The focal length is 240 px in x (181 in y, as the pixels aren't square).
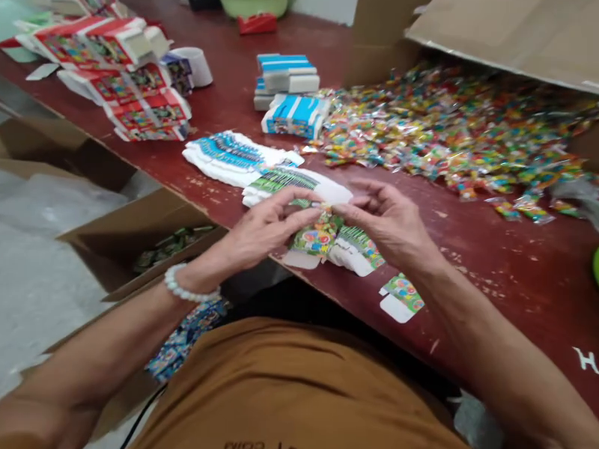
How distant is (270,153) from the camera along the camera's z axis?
0.485m

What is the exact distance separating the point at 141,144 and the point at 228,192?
280mm

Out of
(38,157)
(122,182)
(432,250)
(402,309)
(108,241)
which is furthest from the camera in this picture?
(122,182)

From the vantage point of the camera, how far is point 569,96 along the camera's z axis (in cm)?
42.6

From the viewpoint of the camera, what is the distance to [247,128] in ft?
1.829

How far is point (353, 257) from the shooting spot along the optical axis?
370 millimetres

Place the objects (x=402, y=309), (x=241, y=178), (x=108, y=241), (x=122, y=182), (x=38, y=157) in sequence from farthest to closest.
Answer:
(x=122, y=182), (x=38, y=157), (x=108, y=241), (x=241, y=178), (x=402, y=309)

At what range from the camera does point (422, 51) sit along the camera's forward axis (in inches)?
20.22

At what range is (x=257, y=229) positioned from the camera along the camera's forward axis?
0.227 m

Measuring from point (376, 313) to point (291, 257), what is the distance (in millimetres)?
177

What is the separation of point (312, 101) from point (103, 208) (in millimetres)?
1151

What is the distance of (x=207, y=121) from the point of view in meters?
0.572

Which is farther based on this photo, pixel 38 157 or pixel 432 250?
pixel 38 157

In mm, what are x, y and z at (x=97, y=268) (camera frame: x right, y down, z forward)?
(-718, 203, 878)

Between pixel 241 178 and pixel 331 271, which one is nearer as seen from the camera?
pixel 331 271

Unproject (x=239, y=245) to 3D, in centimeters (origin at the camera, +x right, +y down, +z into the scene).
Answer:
(-5.5, 2.4, 22.1)

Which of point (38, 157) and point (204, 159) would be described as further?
point (38, 157)

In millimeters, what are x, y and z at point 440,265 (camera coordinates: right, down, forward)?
(129, 48, 220)

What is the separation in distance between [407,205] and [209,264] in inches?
8.06

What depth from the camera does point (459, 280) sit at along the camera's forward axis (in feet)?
0.715

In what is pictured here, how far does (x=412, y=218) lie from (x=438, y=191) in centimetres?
29.4

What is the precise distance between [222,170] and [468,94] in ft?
1.839

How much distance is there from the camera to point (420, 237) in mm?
225
